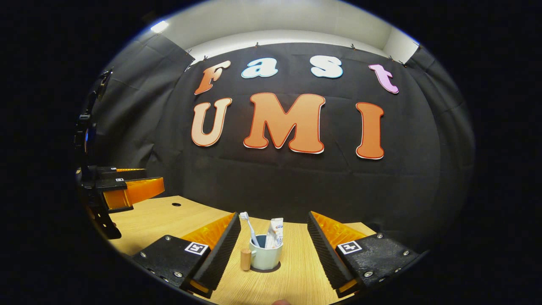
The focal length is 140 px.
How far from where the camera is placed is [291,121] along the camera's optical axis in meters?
0.577

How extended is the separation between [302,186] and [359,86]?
64.2cm

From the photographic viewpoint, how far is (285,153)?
579 mm

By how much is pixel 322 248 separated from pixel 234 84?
89.6 centimetres

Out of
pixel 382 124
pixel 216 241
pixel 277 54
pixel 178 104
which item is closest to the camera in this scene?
pixel 216 241

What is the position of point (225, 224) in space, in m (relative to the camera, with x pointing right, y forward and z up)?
(-0.047, 0.114, -0.078)

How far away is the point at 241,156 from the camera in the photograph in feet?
2.072

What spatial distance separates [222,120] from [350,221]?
34.53 inches

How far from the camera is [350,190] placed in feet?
1.636

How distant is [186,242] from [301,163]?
1.738 feet

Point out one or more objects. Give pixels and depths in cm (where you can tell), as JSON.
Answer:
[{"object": "toothpaste tube", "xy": [275, 232]}, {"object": "wooden desktop", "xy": [169, 215], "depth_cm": 39.7}, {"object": "dark round coaster", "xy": [275, 268]}, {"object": "toothbrush", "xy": [250, 228]}]

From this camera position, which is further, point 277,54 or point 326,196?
point 277,54

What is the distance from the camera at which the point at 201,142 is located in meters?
0.706

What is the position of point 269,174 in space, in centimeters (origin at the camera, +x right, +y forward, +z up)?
(-1.1, 59.3, -9.1)

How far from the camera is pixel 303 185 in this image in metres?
0.554

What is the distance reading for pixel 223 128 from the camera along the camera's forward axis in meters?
0.672

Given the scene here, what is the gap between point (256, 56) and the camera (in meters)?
0.703

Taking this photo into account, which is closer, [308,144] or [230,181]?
[308,144]
